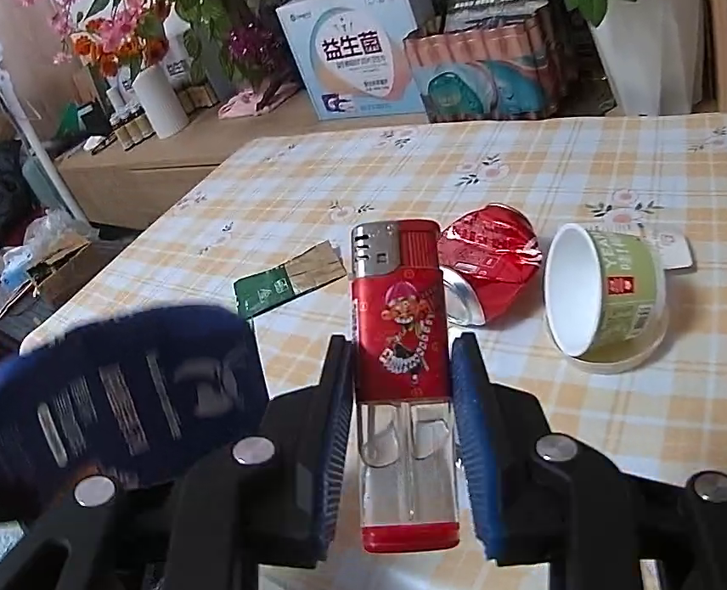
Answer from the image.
Camera-to-green sachet located at (x=285, y=283) range?
A. 0.516 m
B. 0.360 m
C. 0.739 m
A
Now find how far the red lighter located at (x=401, y=351) is from the crushed red can located at (x=490, y=266).
A. 0.290 m
B. 0.167 m
A
So how far away from us is the red lighter located at (x=401, y=351) in this picture?
A. 0.208 m
B. 0.125 m
B
Distance from camera to the crushed red can located at (x=490, y=266): does it exceed 0.6 m?
A. No
B. Yes
A
What distance is the point at (x=629, y=115) from the camera at?
A. 0.287 m
B. 0.609 m
B
Estimate the distance between the camera and the point at (x=170, y=4).
A. 1.154 m
B. 1.645 m
C. 0.809 m
D. 0.567 m
A
